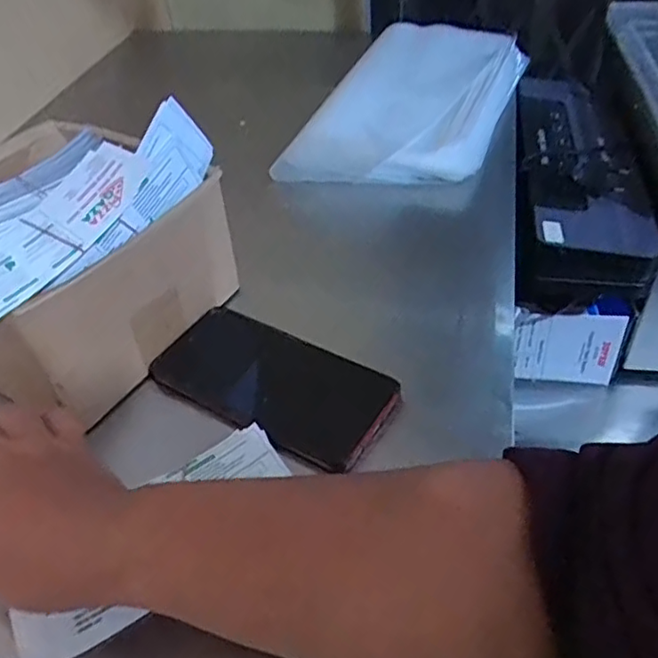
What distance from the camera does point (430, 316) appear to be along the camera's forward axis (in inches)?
24.24

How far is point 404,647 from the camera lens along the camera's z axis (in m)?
0.267

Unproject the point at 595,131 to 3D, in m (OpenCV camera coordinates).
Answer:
(0.271, -0.201, 0.645)

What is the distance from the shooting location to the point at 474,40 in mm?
740

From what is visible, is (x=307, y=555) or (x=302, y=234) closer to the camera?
(x=307, y=555)

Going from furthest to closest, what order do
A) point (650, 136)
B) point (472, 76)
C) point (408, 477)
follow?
point (472, 76) → point (650, 136) → point (408, 477)

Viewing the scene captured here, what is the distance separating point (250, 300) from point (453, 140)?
271mm

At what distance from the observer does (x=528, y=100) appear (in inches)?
27.15

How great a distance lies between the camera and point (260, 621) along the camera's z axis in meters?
0.278

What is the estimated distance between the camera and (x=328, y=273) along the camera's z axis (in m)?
0.656

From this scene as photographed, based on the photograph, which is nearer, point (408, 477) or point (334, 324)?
point (408, 477)

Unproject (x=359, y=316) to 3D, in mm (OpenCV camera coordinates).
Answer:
(32, -13, 669)

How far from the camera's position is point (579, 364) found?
652 millimetres

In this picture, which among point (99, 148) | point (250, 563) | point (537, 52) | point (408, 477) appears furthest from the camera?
point (537, 52)

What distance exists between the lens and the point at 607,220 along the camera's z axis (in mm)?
571

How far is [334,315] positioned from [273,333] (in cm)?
21.4

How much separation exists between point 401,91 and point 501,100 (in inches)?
4.57

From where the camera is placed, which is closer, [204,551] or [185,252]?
[204,551]

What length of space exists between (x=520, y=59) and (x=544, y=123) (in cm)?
17.0

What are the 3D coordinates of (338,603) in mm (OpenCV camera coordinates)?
(4, 116, 269)

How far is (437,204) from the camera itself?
2.009 ft

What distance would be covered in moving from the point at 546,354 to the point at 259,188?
0.337 meters

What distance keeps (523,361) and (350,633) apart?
17.64 inches
